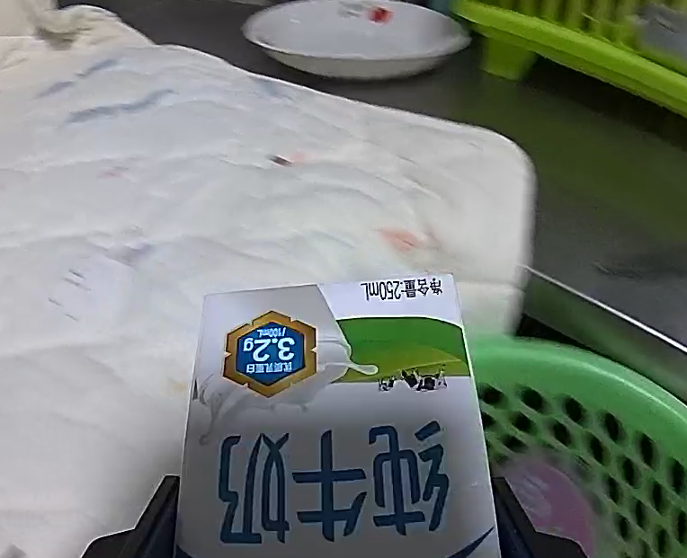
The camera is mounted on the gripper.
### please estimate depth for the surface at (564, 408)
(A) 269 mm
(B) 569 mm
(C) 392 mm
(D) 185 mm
(A)

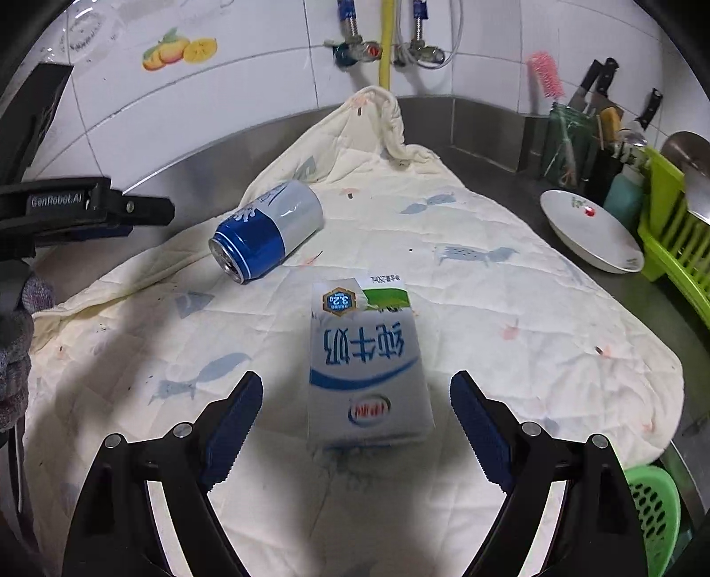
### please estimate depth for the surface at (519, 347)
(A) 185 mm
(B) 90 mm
(A)

